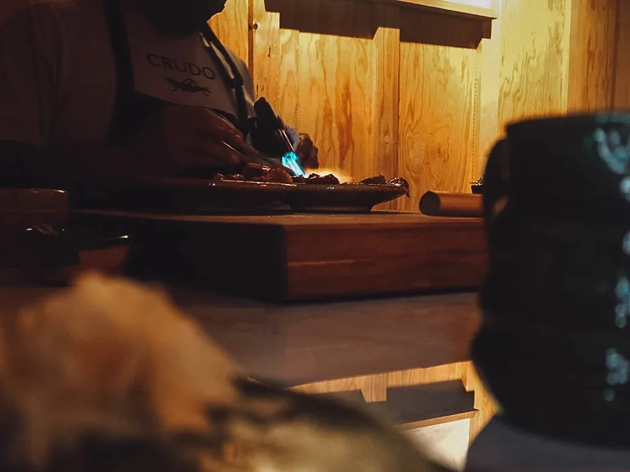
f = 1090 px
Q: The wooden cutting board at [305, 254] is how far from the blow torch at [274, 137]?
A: around 80cm
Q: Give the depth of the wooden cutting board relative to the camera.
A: around 112cm
